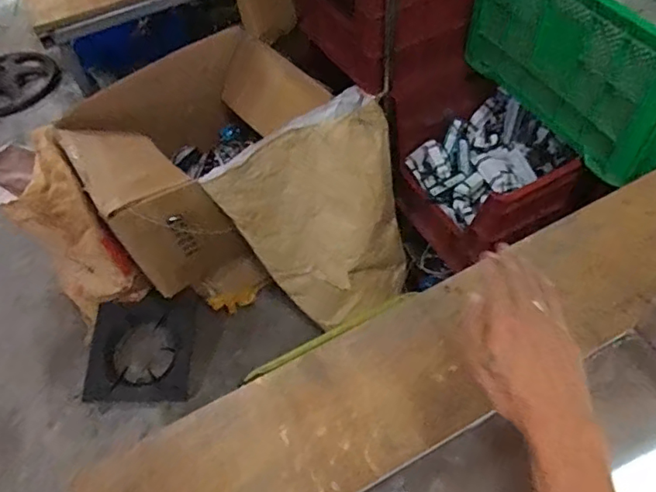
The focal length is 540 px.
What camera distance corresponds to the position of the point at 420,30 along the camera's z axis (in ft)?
3.811

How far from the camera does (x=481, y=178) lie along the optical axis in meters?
1.263

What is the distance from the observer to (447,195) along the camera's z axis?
127.2 cm

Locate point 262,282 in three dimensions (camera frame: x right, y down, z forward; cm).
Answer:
(-19.0, 10.7, 156.6)

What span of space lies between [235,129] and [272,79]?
24.1cm

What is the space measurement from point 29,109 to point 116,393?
1519 mm

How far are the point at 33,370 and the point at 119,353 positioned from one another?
274mm

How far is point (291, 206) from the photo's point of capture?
129.8 centimetres

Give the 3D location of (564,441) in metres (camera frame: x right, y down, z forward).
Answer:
(0.172, 0.142, 0.392)

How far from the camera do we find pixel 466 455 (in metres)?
0.502

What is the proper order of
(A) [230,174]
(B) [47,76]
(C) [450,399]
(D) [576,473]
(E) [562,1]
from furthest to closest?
(B) [47,76]
(A) [230,174]
(E) [562,1]
(C) [450,399]
(D) [576,473]

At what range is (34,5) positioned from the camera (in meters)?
1.349

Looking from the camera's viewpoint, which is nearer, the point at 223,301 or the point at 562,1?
the point at 562,1

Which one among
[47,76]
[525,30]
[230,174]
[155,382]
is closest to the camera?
[525,30]

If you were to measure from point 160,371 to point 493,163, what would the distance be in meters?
1.062

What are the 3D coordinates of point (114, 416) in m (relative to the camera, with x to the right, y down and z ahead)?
(-0.581, 0.463, 1.472)

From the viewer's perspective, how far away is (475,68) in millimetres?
1237

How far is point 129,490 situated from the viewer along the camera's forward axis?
2.110 ft

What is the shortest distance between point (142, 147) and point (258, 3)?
1.494ft

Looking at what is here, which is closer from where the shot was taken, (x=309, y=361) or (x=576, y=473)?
(x=576, y=473)

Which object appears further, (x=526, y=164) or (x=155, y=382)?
(x=155, y=382)

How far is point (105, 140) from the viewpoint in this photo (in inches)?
52.16

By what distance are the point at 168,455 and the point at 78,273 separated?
1059 mm
